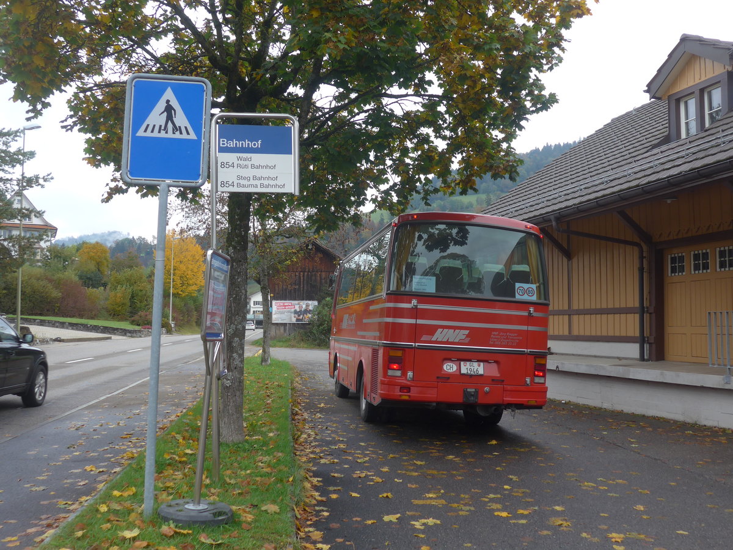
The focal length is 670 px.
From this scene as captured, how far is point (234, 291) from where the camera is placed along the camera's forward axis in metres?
7.73

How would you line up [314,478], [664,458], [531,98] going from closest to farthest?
[314,478] → [664,458] → [531,98]

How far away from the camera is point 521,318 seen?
8.95 meters

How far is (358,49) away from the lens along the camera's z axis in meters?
6.83

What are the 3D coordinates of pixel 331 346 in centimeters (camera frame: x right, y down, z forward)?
(-84, 172, 1602)

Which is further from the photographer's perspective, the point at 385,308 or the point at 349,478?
the point at 385,308

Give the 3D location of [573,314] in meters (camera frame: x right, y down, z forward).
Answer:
(4.82, 0.92, 15.54)

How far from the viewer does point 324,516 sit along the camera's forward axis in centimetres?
538

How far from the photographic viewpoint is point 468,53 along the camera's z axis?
8000 millimetres

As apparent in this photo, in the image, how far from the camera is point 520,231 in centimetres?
933

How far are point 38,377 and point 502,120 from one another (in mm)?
8905

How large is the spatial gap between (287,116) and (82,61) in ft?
14.2

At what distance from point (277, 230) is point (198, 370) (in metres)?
4.89

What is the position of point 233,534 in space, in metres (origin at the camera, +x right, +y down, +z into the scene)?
(-0.89, 1.73, 4.47)

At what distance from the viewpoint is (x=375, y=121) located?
8.59 metres

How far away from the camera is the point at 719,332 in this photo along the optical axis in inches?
399

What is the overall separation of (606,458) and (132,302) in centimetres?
7070

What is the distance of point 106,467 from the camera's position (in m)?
7.02

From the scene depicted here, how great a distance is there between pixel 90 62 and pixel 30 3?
7.11ft

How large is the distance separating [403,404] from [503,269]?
2.29 meters

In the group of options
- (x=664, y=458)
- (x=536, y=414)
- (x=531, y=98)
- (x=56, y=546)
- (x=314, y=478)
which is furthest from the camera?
(x=536, y=414)

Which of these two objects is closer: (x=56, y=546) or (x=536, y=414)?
(x=56, y=546)

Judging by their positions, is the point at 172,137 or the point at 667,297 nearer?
the point at 172,137
